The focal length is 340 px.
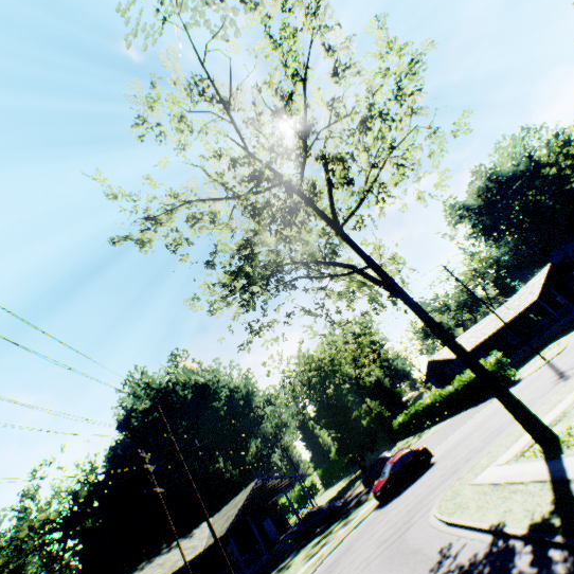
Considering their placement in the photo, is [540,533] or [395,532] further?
[395,532]

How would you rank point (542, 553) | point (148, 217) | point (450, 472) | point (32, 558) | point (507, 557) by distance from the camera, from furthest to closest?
1. point (32, 558)
2. point (450, 472)
3. point (148, 217)
4. point (507, 557)
5. point (542, 553)

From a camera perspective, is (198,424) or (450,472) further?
(198,424)

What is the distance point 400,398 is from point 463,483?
63.4 meters

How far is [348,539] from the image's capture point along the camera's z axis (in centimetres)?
1966

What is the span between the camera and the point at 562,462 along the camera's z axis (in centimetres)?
998

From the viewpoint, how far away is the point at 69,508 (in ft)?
130

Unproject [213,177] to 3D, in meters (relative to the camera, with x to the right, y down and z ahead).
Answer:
(-2.98, -4.41, 13.67)

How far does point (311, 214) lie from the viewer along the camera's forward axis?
1592 centimetres

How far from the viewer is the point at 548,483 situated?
9.43 metres

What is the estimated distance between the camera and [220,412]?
53622mm

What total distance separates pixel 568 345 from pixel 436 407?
18.7 metres

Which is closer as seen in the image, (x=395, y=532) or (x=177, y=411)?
(x=395, y=532)

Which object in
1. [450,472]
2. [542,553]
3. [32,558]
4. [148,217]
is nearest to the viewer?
[542,553]

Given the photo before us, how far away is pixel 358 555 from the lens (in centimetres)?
1559

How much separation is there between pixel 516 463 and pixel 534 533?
17.7 ft

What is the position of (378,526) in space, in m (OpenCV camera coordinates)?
(4.79, 12.59, 17.68)

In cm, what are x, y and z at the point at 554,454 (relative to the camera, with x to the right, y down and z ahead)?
(877, 551, 1112)

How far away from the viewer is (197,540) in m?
33.2

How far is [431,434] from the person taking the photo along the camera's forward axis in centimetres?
3683

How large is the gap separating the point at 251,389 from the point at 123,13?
5903cm

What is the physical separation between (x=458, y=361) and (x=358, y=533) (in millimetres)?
28539

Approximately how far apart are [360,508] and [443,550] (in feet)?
56.2
